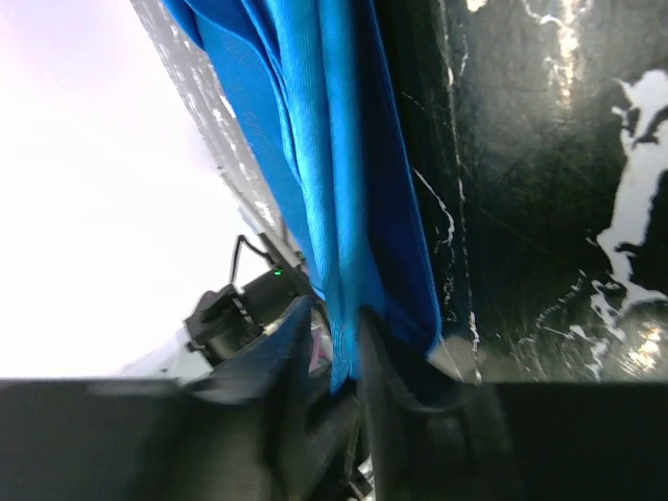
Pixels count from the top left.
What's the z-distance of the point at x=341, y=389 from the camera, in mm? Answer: About 209 millimeters
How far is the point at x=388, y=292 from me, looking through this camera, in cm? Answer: About 16.4 centimeters
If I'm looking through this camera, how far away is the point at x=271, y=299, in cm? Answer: About 51.7 centimeters
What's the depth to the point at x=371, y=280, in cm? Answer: About 14.6 centimeters
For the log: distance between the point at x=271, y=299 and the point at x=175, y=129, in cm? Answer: About 35.7 centimeters
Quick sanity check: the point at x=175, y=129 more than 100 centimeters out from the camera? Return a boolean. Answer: False
